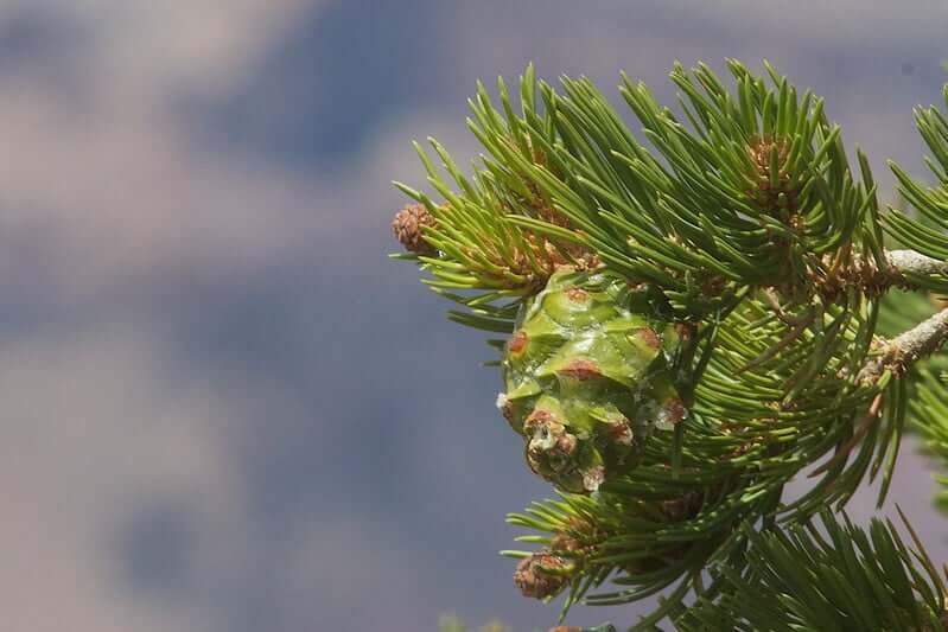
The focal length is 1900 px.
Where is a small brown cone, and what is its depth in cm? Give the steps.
Pixel: (541, 575)
Edges: (514, 582), (572, 565)
Apparent span = √((572 − 514)² + (582 − 565)²) = 60 px
Physical span ≈ 1.2 cm
Depth = focal length × physical span ÷ apparent span = 1900 × 1.2 ÷ 60 = 38.0 cm
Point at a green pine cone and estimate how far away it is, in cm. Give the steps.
Pixel: (590, 380)
Edges: (573, 491), (602, 275)
Apparent span = √((602 − 573)² + (491 − 275)²) = 218 px
Physical span ≈ 3.8 cm
Depth = focal length × physical span ÷ apparent span = 1900 × 3.8 ÷ 218 = 33.1 cm
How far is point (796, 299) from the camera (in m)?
0.34
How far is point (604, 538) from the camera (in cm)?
38.3
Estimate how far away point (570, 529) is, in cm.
38.7
